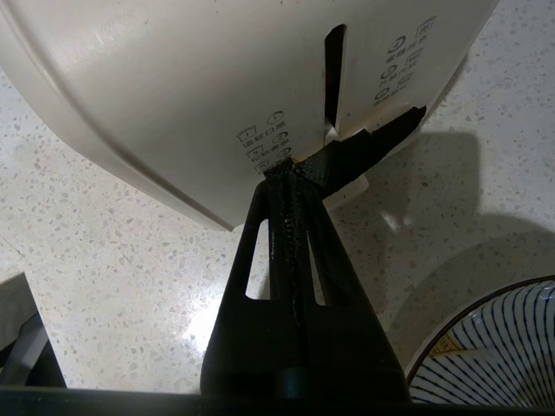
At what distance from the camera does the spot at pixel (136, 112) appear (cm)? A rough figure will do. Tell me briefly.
The spot at pixel (136, 112) sits about 7 cm away.
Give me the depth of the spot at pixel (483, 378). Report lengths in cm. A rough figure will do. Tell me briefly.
Estimated at 20 cm.
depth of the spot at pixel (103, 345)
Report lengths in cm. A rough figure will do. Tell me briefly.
Around 22 cm.
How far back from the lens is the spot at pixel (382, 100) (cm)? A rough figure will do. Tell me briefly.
12 cm from the camera.
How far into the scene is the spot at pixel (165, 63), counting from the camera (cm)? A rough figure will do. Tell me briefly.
The depth is 7 cm.
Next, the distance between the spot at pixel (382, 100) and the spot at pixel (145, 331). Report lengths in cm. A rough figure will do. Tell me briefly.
My estimate is 19 cm.
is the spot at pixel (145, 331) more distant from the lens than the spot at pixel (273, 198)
Yes.
